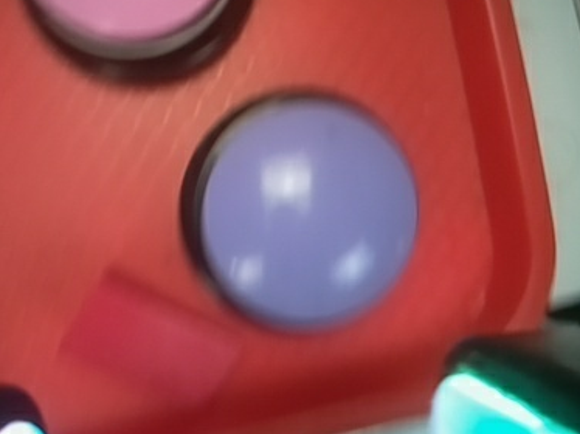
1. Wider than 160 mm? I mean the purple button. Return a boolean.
false
